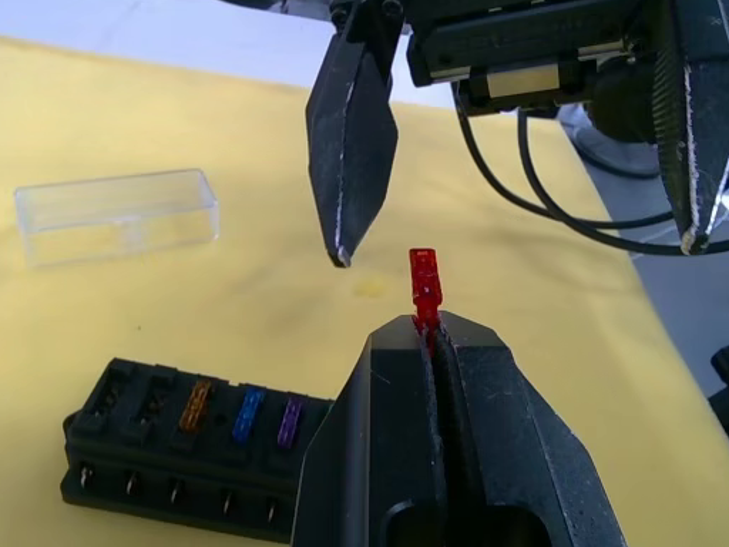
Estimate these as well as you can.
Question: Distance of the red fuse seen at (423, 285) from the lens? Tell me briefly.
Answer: Close to 0.100 metres.

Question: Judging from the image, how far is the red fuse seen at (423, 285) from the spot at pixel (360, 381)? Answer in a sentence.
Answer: That's roughly 0.032 metres.

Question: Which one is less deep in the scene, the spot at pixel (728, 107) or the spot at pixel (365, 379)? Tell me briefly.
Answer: The spot at pixel (365, 379), by the look of it.

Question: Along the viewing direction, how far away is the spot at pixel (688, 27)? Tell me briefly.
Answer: Around 0.109 metres.

